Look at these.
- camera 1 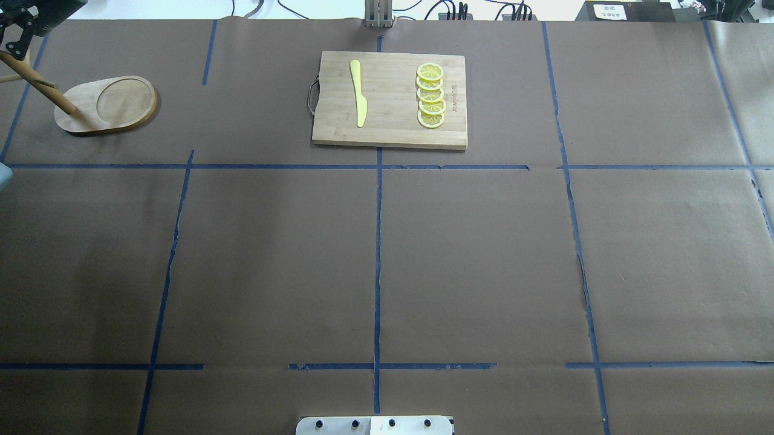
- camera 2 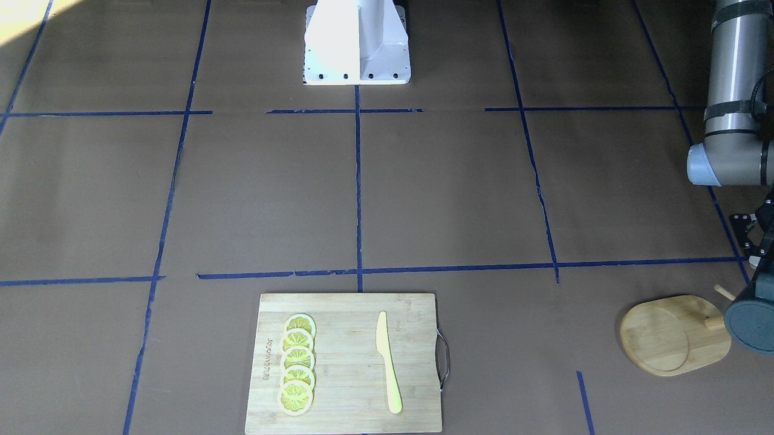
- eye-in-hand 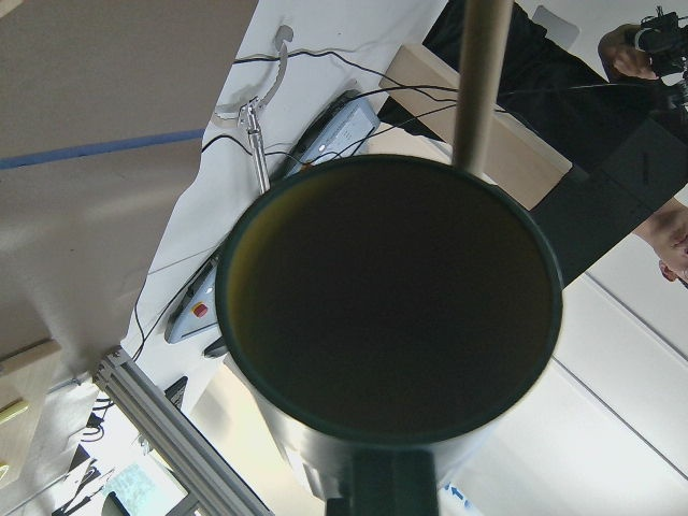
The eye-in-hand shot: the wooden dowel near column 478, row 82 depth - 5 inches
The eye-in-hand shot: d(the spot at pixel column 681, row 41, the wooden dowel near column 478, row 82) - 37 inches
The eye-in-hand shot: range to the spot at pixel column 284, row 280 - 6 inches
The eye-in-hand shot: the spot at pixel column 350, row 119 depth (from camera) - 38 inches
